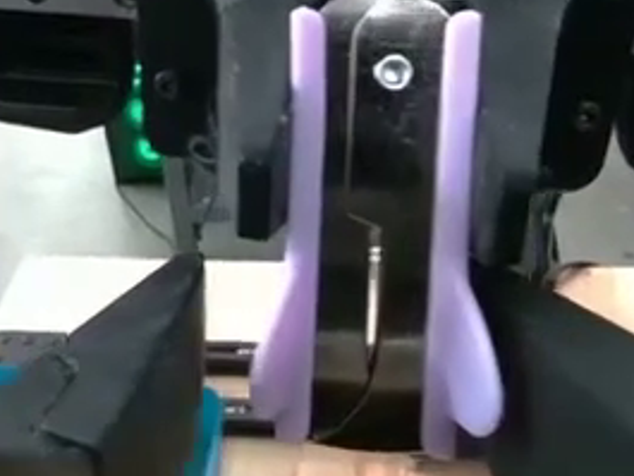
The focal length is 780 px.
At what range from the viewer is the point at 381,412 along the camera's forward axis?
0.330 feet

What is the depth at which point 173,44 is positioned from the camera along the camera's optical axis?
0.143 metres

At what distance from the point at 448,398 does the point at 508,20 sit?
2.05 inches

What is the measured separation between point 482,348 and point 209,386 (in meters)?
0.492

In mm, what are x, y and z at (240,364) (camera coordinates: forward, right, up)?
(609, -60, -97)

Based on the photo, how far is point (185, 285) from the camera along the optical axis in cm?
9.3

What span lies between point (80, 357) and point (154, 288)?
0.064ft

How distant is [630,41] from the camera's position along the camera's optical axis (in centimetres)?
13.8

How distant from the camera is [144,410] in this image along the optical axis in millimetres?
72

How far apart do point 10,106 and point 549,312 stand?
0.414 feet

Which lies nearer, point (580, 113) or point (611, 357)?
point (611, 357)

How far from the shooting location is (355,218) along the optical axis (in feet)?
0.312

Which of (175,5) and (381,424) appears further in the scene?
(175,5)

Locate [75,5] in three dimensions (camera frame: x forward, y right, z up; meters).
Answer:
(0.156, -0.051, 0.049)

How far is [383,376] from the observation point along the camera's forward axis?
99 mm

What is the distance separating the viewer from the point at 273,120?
93 mm

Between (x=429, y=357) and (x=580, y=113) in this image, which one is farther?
(x=580, y=113)

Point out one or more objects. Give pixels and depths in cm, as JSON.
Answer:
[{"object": "remover", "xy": [374, 290], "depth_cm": 9.7}]
